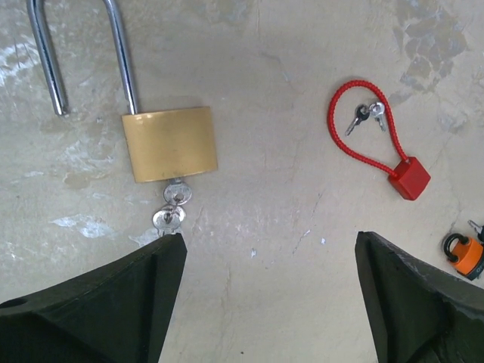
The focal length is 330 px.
Q: Suppose the planner mirrors the frame horizontally. Which side, right or left, holds the brass padlock at (x=169, y=135)?
A: right
Q: If I tell you to grab whichever is farther right in the image, which do you take, the shackle or the brass padlock at (x=169, y=135)?
A: the brass padlock
Q: Adding atmospheric haze in post, where far objects fade toward gray, which of the orange padlock at (x=469, y=256) or the small silver key at (x=169, y=218) would fade more toward gray?
A: the orange padlock
Q: Suppose someone mistakenly exchanged the positions of the small silver key at (x=169, y=218) and the shackle. Would the shackle end up on the right or left of the small silver key at (x=169, y=218) from this camera's view?
A: right
Q: To hold on to the orange padlock at (x=469, y=256) for as long as possible while panning, which way should the camera go, left or right?
A: right
Q: Suppose I flip the picture like a mirror. Where does the orange padlock at (x=469, y=256) land relative to the small silver key at (x=169, y=218): right or left?
A: left
